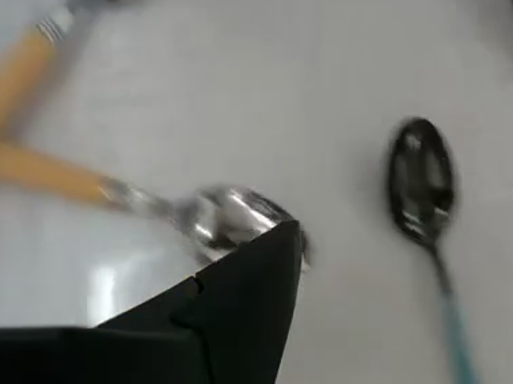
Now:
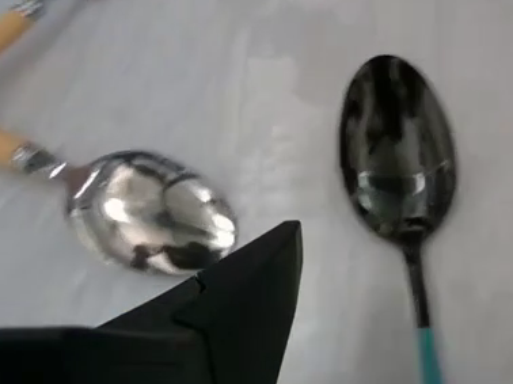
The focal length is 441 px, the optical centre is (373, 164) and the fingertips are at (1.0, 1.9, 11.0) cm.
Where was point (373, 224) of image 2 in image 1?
[410, 231]
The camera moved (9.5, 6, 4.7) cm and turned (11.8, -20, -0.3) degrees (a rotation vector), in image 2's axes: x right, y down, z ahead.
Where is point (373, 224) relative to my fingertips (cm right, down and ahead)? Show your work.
Match in image 1: (410, 231)
Lens distortion: small
With the camera's turn undone = (410, 231) rotated by (-11.8, 20, 0.3) degrees = (584, 342)
Disparity in x = 584 - 373 = 211 px
Pixels from centre = 584 - 373 = 211 px
Depth = (focal length * move right - pixels from centre * move ahead) / disparity = (441 * 9.5 - 211 * 4.7) / 211 = (4189.5 - 991.7) / 211 = 3197.8 / 211 = 15.2 cm
Right of the camera = (x - centre x) * depth / focal length = (373 - 373) * 15.2 / 441 = 0.0 cm
Down from the camera = (y - centre y) * depth / focal length = (224 - 164) * 15.2 / 441 = 2.1 cm
Offset = (right, down, depth) - fingertips = (0.0, 2.1, 15.2) - (1.0, 1.9, 11.0) = (-1.0, 0.2, 4.2) cm
Would closing now pinch that exact spot? no
